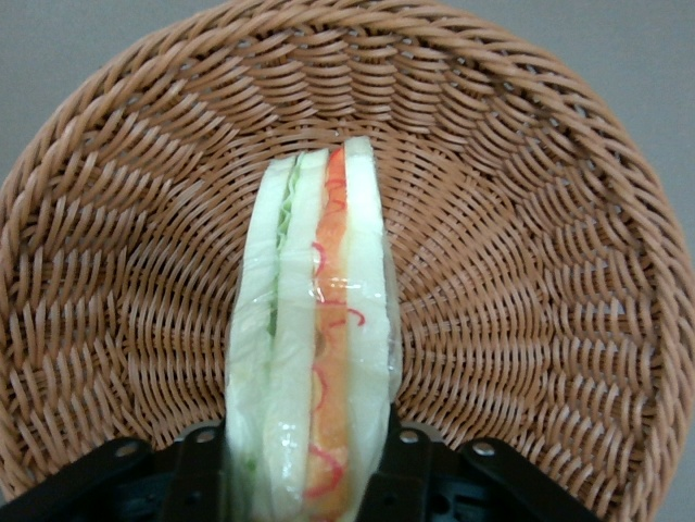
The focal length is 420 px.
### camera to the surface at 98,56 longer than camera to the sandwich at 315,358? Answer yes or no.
yes

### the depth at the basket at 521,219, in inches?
8.1 inches

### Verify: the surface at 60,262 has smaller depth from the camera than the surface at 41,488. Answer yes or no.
no

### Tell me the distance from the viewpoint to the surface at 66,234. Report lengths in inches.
7.1 inches

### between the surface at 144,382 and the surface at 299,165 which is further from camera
the surface at 144,382

